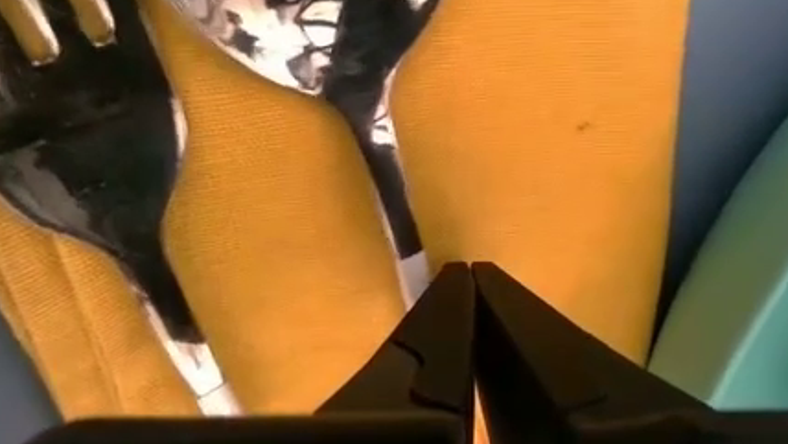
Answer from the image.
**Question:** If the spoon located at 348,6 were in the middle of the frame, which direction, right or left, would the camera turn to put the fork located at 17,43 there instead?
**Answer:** left

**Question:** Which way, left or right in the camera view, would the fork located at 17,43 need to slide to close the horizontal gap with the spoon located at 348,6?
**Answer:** right

